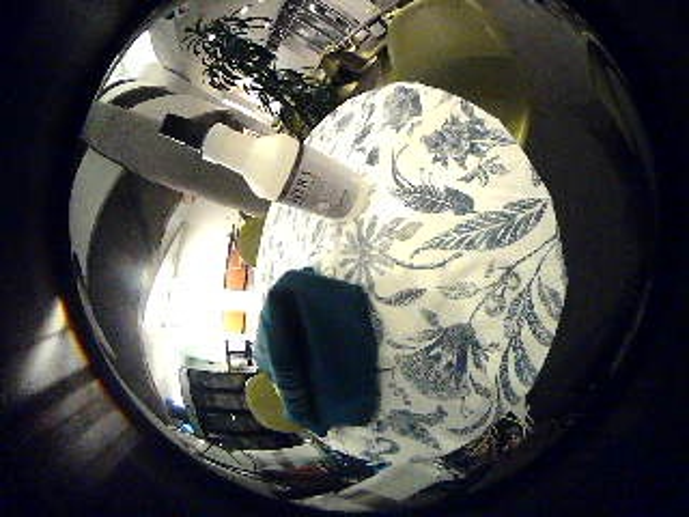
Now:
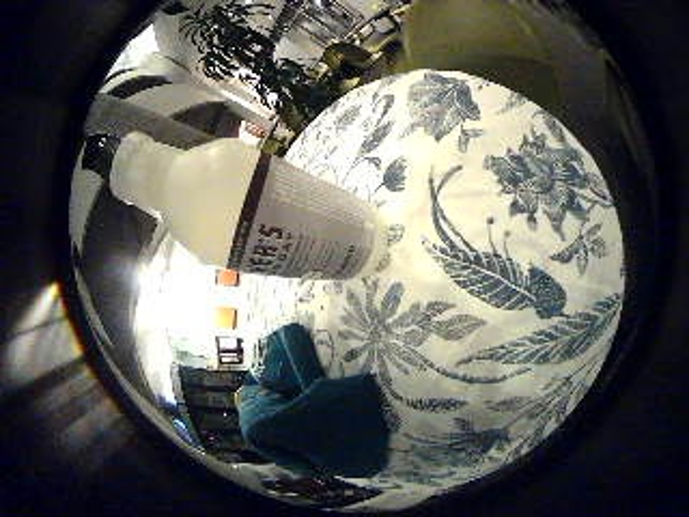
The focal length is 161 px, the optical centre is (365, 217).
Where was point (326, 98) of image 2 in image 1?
[327, 104]
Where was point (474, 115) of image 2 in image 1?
[419, 112]
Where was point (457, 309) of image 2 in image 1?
[407, 219]
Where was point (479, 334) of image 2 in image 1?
[421, 232]
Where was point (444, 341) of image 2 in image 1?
[402, 242]
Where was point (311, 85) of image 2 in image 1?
[312, 92]
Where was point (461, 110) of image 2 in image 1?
[412, 111]
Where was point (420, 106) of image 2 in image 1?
[390, 111]
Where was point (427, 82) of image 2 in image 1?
[395, 94]
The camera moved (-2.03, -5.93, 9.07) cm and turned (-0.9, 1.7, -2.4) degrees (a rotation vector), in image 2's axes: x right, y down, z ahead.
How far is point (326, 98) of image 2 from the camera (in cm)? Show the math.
Same point in image 1: (327, 104)
Lens distortion: too large to triangulate
Estimated depth ≈ 128.7 cm
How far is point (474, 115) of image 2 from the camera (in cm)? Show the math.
Same point in image 1: (419, 112)
Lens distortion: too large to triangulate
Estimated depth ≈ 11.3 cm
